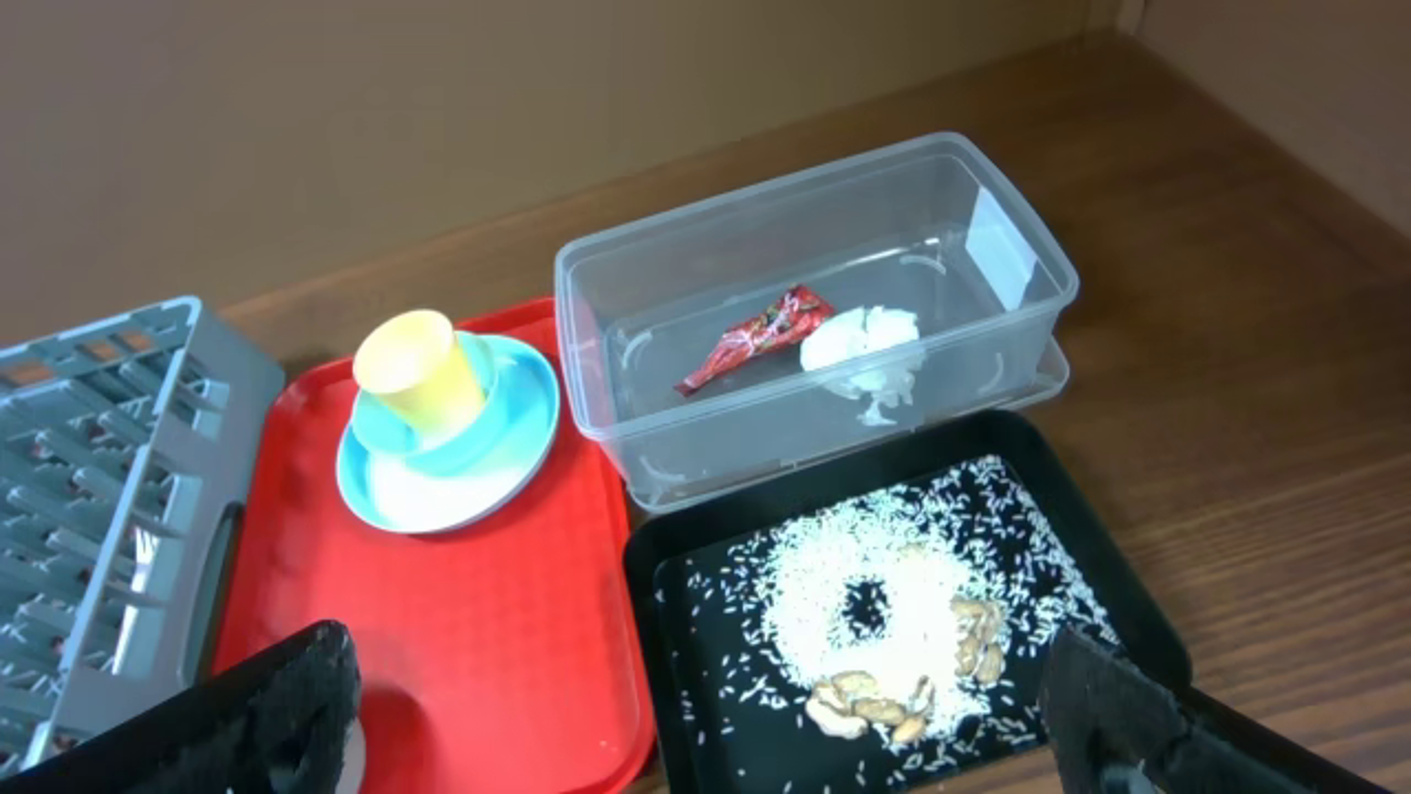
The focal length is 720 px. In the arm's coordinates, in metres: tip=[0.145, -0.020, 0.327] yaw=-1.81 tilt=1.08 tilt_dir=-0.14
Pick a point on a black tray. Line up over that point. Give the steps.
Black tray: at (777, 750)
Spot straight below the gripper: below the image
Offset right in the image ≈ -0.018 m
Offset up in the image ≈ 0.051 m
Image right, in the arm's axes = (cos(yaw), sin(yaw)) = (cos(-1.81), sin(-1.81)) = (-0.237, -0.972)
Image up, in the arm's axes = (-sin(yaw), cos(yaw)) = (0.972, -0.237)
Move = offset right * image right + offset up * image up = -0.018 * (-0.237, -0.972) + 0.051 * (0.972, -0.237) = (0.054, 0.005) m
New position = tip + move = (0.145, -0.020) + (0.054, 0.005) = (0.199, -0.015) m
Length of the move = sqrt(0.054^2 + 0.005^2) = 0.054 m
Lined up to begin with (within 0.02 m)? 0.054 >= 0.02, so no
